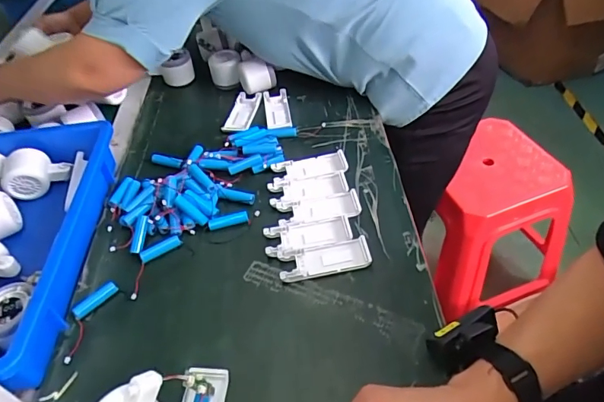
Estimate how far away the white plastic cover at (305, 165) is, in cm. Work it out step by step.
Opposite edges: (274, 172), (345, 156)
Physical span: about 10.2 cm
Apparent span = sqrt((345 - 274)^2 + (172 - 156)^2) = 73 px
Focal length: about 450 px
Depth = focal length * physical span / apparent span = 450 * 10.2 / 73 = 62.9 cm
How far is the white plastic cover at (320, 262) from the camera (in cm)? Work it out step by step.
Opposite edges: (279, 275), (370, 251)
Physical span: about 10.8 cm
Apparent span = sqrt((370 - 279)^2 + (275 - 251)^2) = 94 px
Depth = focal length * physical span / apparent span = 450 * 10.8 / 94 = 51.7 cm
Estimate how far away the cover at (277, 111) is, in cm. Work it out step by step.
Opposite edges: (279, 88), (286, 127)
Physical span: about 6.3 cm
Apparent span = sqrt((286 - 279)^2 + (127 - 88)^2) = 40 px
Depth = focal length * physical span / apparent span = 450 * 6.3 / 40 = 70.9 cm
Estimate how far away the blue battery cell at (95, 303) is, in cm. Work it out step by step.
Opposite edges: (74, 316), (116, 284)
Physical span: about 5.9 cm
Apparent span = sqrt((116 - 74)^2 + (316 - 284)^2) = 53 px
Depth = focal length * physical span / apparent span = 450 * 5.9 / 53 = 50.1 cm
